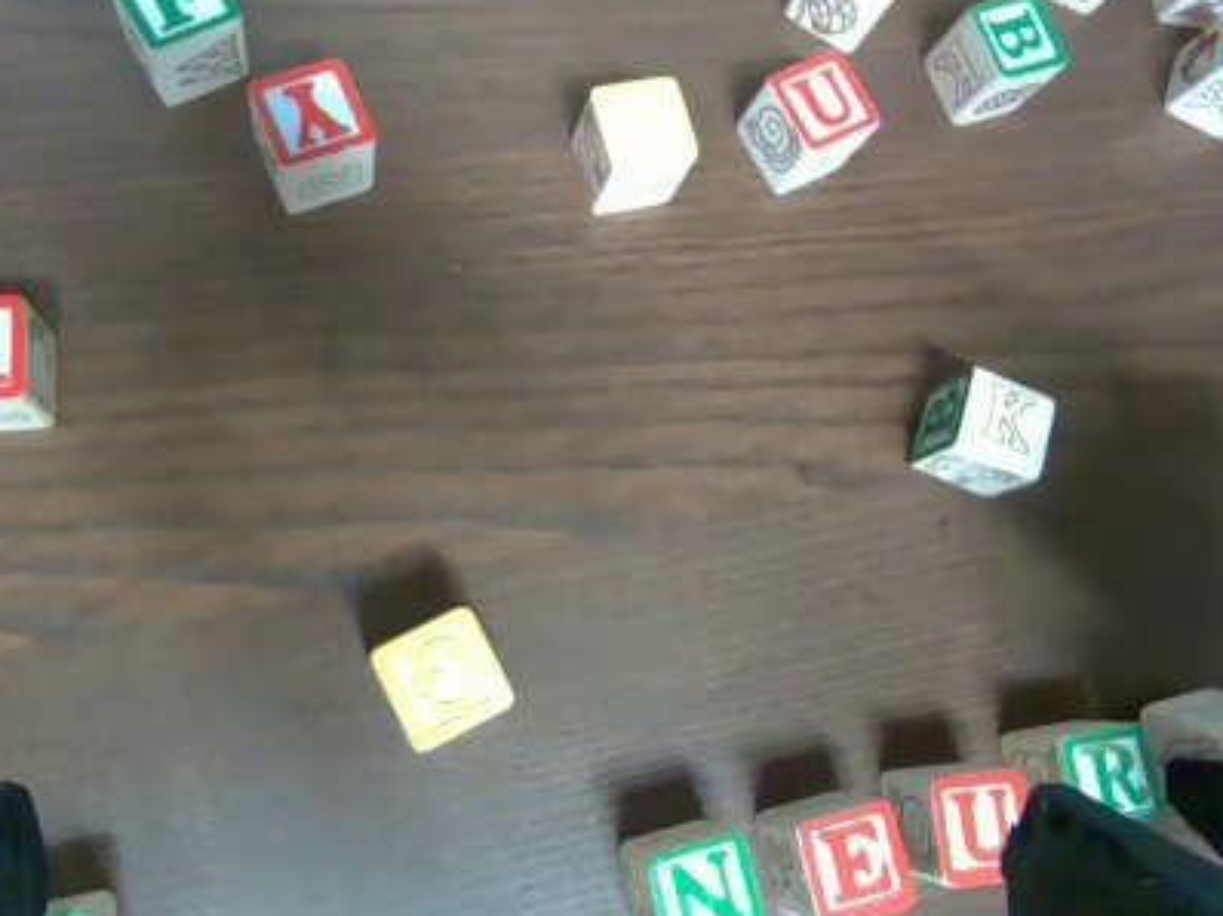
Printing this photo line by line beginning at the top, would the yellow-faced cube seen at 444,683 start printing earlier than the green-lettered cube seen at 179,10?
[1] no [2] yes
Answer: [1]
A speaker who always confuses left and right asks for 'the left one' of the yellow-faced cube seen at 444,683 and the green-lettered cube seen at 179,10 in this picture. Which do they actually want, the yellow-faced cube seen at 444,683 or the green-lettered cube seen at 179,10?
[1] the green-lettered cube [2] the yellow-faced cube
Answer: [2]
Cropping away the half of the image without the green-lettered cube seen at 179,10, which half would be kept, left or right?
[1] left [2] right
Answer: [1]
